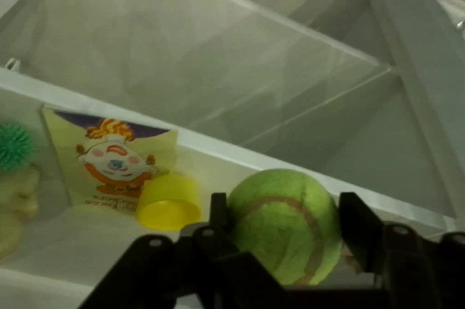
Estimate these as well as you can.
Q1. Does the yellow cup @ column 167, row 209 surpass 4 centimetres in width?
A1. Yep.

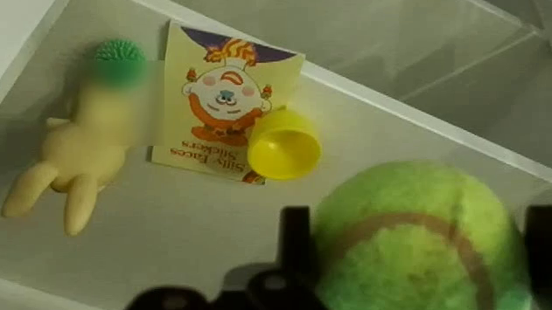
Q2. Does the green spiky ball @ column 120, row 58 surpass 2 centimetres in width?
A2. Yep.

